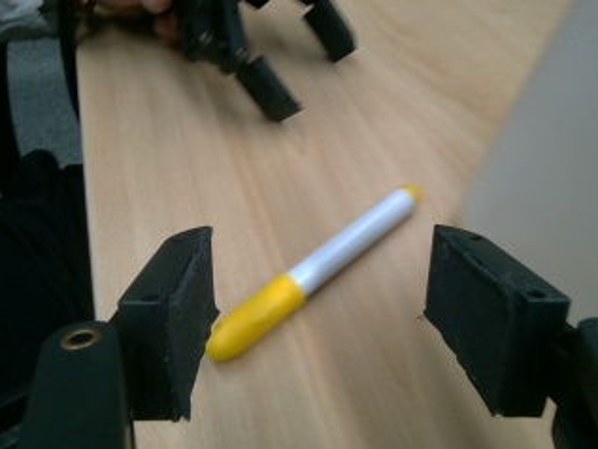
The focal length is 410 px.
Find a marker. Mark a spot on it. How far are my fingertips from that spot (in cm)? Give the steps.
Where the fingertips would meet: pixel (318, 250), depth ≈ 11.2 cm
Marker: pixel (280, 297), depth ≈ 17.9 cm
Ahead = object depth - fingertip depth = 17.9 - 11.2 = 6.7 cm
Right of the fingertips ≈ -1.1 cm
Down from the fingertips ≈ 2.4 cm
Total distance = sqrt(ahead^2 + right^2 + down^2) = sqrt(6.7^2 + (-1.1)^2 + 2.4^2) = 7.2 cm
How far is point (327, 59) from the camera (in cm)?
30.7
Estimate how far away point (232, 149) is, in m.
0.247
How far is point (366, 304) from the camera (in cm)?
19.3
